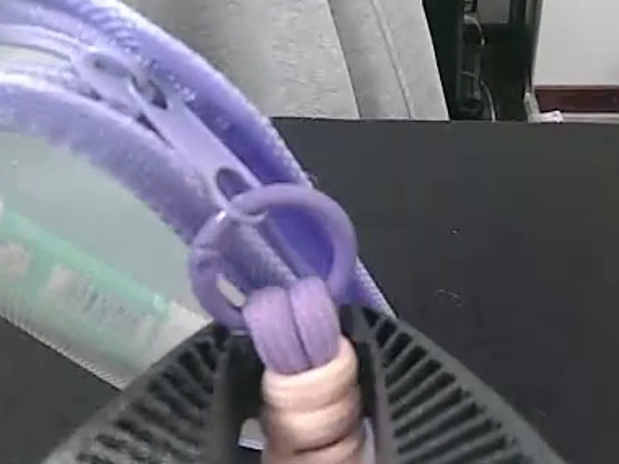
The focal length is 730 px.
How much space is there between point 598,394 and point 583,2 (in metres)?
1.540

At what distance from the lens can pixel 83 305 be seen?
0.183 meters

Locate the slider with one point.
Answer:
[137,88]

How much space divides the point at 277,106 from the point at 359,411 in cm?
45.3

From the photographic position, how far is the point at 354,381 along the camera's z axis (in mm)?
121

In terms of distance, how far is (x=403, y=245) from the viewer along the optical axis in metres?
0.359

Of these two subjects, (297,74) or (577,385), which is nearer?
(577,385)

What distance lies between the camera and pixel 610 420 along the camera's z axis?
274 mm

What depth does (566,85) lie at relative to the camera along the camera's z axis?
1.764 meters

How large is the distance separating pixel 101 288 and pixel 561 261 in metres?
0.230

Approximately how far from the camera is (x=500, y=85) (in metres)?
1.708

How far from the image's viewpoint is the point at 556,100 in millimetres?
1758

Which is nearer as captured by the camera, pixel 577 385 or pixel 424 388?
pixel 424 388

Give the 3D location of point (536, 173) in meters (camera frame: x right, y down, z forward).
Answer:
(0.124, -0.032, 0.390)

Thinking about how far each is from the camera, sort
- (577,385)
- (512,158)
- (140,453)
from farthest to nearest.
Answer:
(512,158) > (577,385) > (140,453)

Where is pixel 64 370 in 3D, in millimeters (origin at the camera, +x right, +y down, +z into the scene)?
(-104, 59, 327)

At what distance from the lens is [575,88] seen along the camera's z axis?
68.93 inches

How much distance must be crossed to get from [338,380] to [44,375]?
0.241 meters
